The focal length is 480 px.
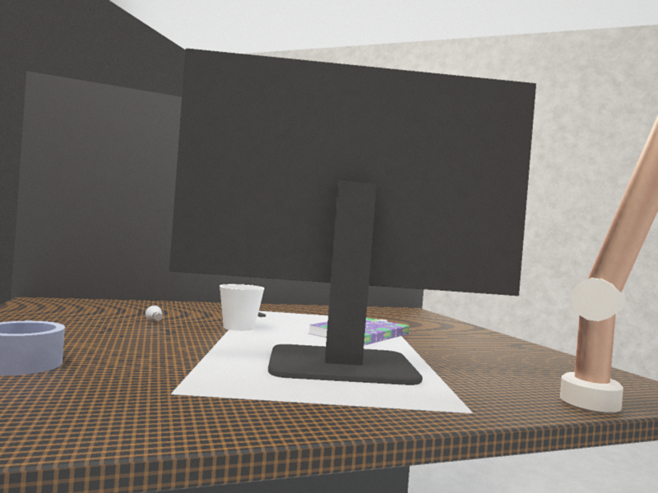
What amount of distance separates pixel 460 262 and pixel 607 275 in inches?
7.92

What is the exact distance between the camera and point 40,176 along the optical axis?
1.145 metres

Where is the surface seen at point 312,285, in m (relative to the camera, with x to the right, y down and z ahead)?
(-0.047, 0.114, 1.389)

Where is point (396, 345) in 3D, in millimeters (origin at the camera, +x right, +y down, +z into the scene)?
(128, 190, 912)

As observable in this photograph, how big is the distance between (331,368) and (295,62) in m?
0.456

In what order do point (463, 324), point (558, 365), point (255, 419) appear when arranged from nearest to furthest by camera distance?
point (255, 419) → point (558, 365) → point (463, 324)

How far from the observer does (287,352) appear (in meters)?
0.747

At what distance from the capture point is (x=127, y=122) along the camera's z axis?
1205mm

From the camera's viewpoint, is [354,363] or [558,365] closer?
[354,363]

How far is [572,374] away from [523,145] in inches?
13.58

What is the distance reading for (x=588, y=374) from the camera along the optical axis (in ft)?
2.015

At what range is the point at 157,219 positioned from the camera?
1.238 metres

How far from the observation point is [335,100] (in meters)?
0.722

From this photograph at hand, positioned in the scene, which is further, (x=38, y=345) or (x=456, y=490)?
(x=456, y=490)

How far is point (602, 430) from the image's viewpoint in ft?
1.856

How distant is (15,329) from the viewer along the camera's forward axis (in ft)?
2.110

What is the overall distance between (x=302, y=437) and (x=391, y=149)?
0.445 metres
